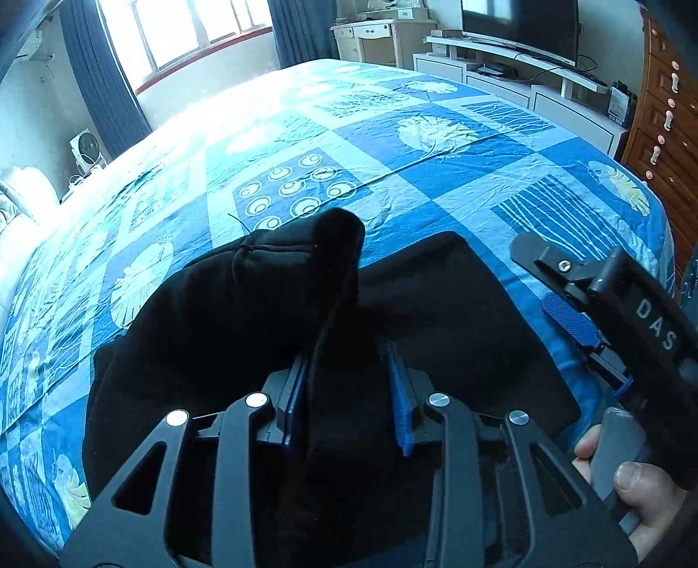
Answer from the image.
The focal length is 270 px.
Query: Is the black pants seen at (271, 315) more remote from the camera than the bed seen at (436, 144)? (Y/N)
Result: N.
